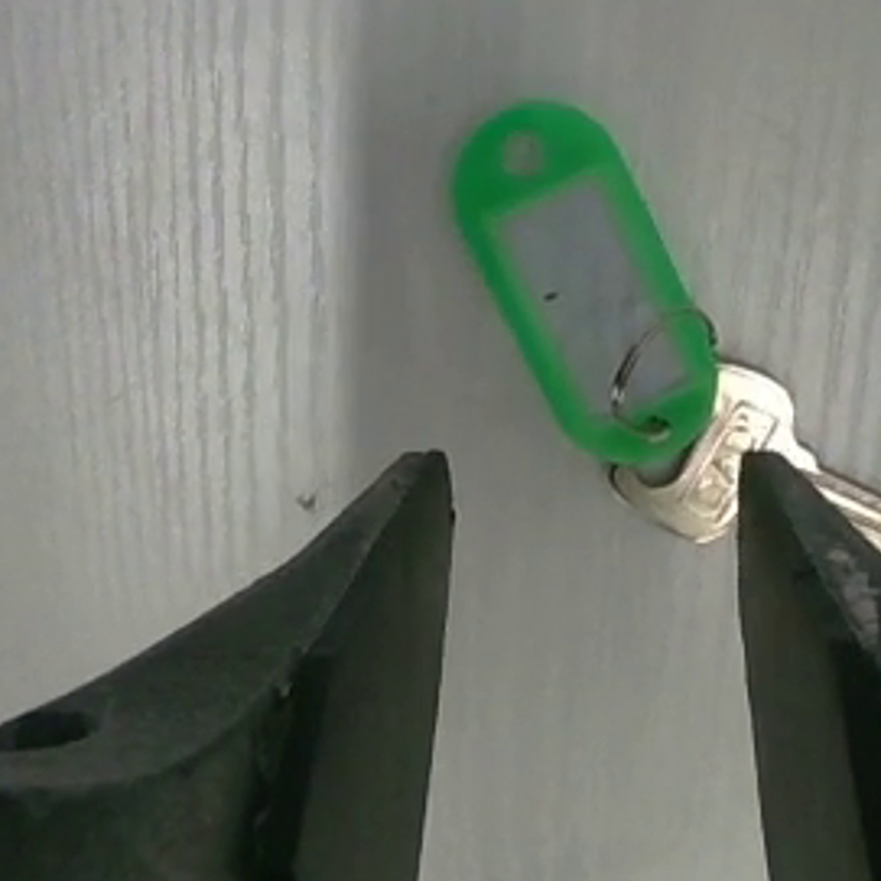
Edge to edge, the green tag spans 2.2 centimetres.
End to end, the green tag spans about 4.9 centimetres.
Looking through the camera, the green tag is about 16.3 centimetres away.
